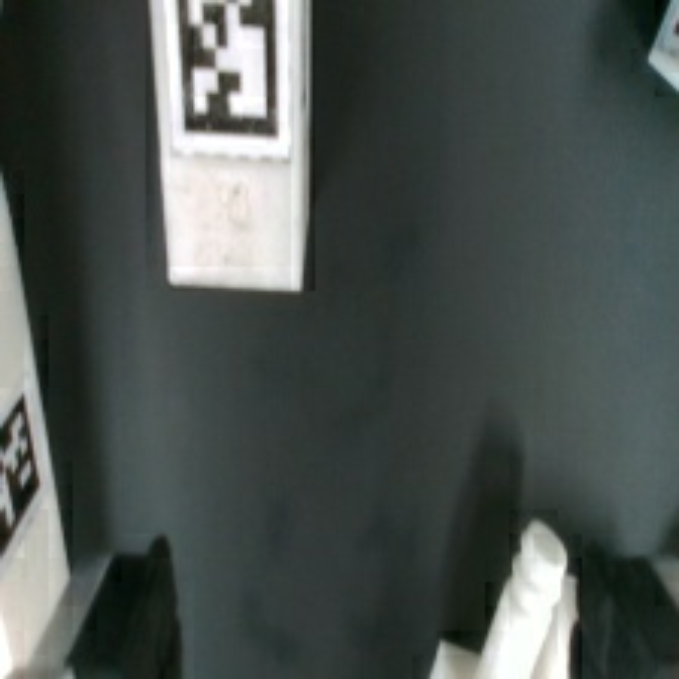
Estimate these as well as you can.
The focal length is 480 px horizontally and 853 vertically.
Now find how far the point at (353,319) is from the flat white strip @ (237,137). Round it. approx. 6 centimeters
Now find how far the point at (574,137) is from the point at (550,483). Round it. approx. 7 centimeters
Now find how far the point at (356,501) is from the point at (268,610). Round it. approx. 4 centimeters
